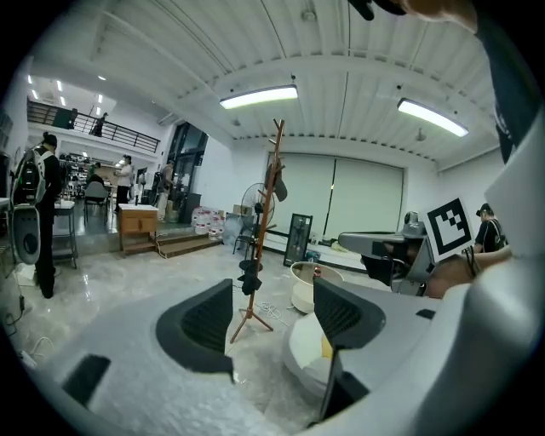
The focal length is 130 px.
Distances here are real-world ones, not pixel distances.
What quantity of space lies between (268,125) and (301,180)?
60.20 inches

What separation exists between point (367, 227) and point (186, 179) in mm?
6528

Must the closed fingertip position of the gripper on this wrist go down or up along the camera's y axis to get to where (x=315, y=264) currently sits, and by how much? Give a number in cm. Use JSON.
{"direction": "down", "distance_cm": 59.6}

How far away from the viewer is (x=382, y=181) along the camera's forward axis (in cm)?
241.6

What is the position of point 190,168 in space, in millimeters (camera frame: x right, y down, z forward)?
(-3402, -2046, 4776)

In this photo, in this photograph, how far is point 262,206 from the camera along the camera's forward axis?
1.994 meters

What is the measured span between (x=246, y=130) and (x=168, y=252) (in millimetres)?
3220

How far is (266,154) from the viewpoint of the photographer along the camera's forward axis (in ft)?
10.750

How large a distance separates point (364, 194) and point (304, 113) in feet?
7.232

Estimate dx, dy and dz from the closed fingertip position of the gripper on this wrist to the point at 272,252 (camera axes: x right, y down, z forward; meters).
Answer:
(0.037, 0.861, 3.035)

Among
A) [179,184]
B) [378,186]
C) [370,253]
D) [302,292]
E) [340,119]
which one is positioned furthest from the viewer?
[179,184]

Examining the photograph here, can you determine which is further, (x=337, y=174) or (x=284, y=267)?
(x=337, y=174)

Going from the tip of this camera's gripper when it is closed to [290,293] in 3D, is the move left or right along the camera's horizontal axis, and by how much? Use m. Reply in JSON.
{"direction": "right", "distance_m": 0.271}

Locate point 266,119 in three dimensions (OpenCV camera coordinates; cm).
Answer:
(-8.7, -205.5, 235.4)

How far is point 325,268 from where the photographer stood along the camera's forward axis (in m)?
1.535

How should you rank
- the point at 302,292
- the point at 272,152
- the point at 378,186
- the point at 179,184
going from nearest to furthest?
the point at 302,292 → the point at 378,186 → the point at 272,152 → the point at 179,184

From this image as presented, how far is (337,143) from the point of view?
2531mm

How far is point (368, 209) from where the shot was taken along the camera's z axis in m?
2.574

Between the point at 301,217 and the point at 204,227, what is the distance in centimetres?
222.3

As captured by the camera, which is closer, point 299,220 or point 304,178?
point 299,220

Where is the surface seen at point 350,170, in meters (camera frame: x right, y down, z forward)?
(1.919, -1.089, 2.692)

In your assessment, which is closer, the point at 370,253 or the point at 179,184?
the point at 370,253

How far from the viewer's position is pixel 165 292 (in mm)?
1062

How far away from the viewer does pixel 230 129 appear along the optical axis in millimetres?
2894

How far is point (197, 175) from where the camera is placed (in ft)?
15.144

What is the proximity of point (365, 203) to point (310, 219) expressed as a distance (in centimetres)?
157.2

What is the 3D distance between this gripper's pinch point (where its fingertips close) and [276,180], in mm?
784
